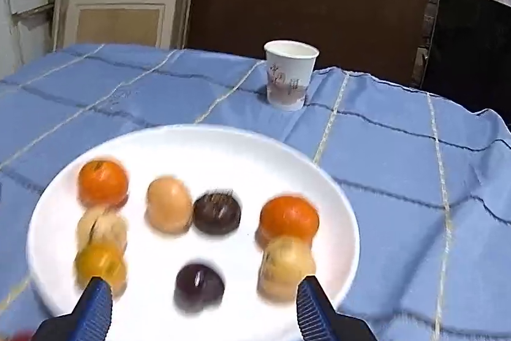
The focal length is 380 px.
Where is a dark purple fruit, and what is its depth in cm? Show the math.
Pixel: (198, 291)
Opposite edges: (175, 287), (224, 287)
Span in the image = 224 - 175 = 49 px
Real span ~ 3.3 cm
Depth = focal length * real span / span in the image = 380 * 3.3 / 49 = 25.6 cm
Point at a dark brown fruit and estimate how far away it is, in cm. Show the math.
Pixel: (219, 208)
Opposite edges: (193, 213), (241, 213)
Span in the image = 241 - 193 = 48 px
Real span ~ 3.9 cm
Depth = focal length * real span / span in the image = 380 * 3.9 / 48 = 30.9 cm
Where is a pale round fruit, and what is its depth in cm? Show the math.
Pixel: (287, 261)
Opposite edges: (279, 301), (295, 237)
Span in the image = sqrt((295 - 279)**2 + (301 - 237)**2) = 66 px
Real span ~ 4.6 cm
Depth = focal length * real span / span in the image = 380 * 4.6 / 66 = 26.5 cm
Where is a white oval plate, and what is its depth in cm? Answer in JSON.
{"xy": [246, 327], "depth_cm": 24.2}
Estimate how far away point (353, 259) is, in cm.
25.7
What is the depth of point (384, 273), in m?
0.285
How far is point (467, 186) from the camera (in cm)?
36.8
